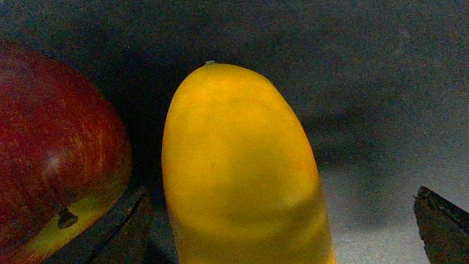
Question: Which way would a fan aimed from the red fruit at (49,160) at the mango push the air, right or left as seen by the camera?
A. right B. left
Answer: A.

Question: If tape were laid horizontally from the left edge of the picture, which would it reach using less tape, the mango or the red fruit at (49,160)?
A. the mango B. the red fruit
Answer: B.

